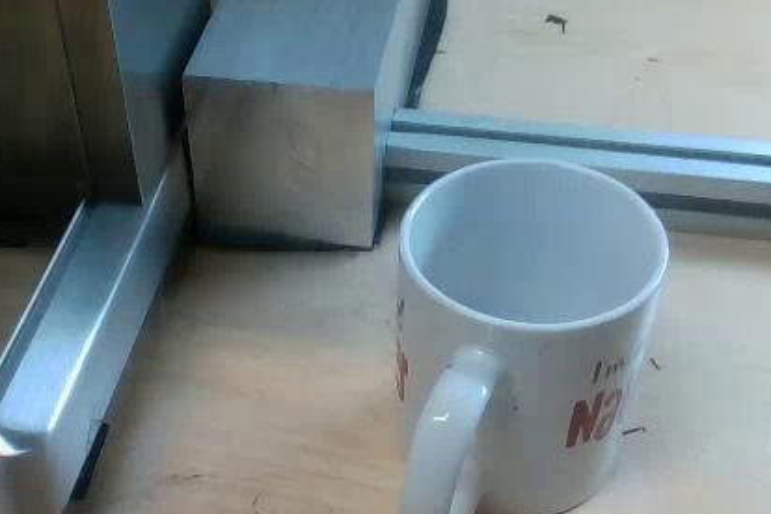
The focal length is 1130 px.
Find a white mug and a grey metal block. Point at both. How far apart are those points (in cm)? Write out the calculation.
White mug: pixel (535, 259), depth ≈ 39.7 cm
Grey metal block: pixel (298, 67), depth ≈ 44.5 cm
Gap across the image ≈ 11.5 cm
Depth gap = 44.5 - 39.7 = 4.8 cm
Total distance = √(gap across the image² + depth gap²) = √(11.5² + 4.8²) = 12.5 cm
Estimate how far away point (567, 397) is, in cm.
34.5
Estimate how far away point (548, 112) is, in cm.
55.5
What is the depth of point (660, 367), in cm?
44.0
